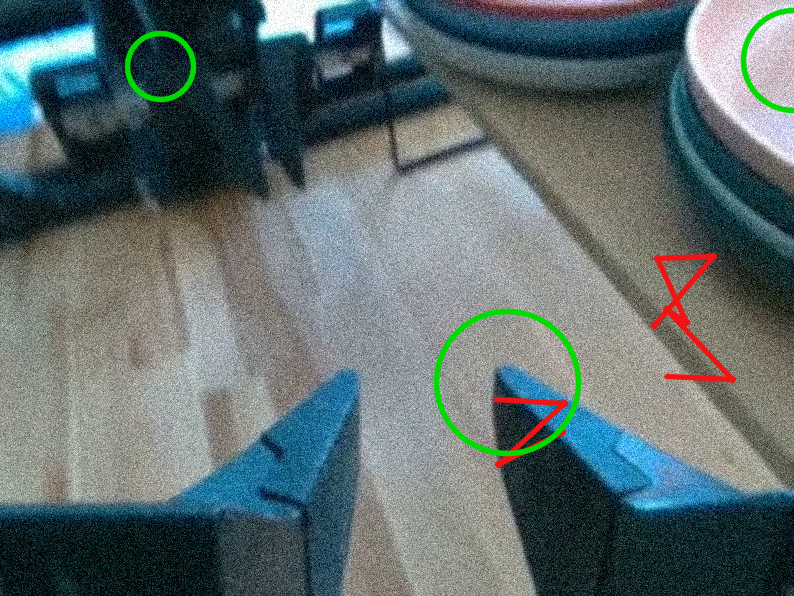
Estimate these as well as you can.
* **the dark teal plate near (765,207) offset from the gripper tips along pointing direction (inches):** 2
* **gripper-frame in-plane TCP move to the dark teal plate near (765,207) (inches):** right 4, up 1
